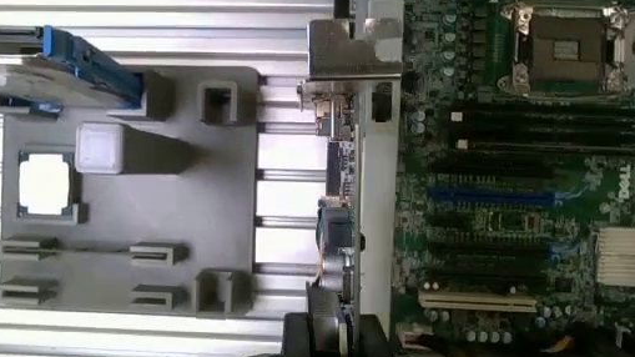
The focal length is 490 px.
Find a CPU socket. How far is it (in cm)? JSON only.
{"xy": [574, 48], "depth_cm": 37.3}
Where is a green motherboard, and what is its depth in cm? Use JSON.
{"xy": [547, 206], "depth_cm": 37.5}
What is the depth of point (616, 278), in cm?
36.5
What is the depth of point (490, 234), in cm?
38.0
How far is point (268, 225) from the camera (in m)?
0.410
